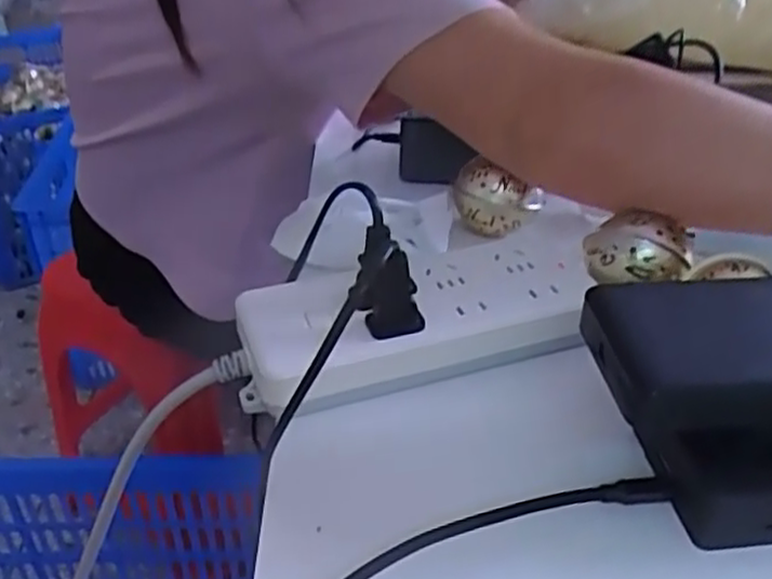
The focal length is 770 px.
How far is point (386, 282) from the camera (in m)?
0.34
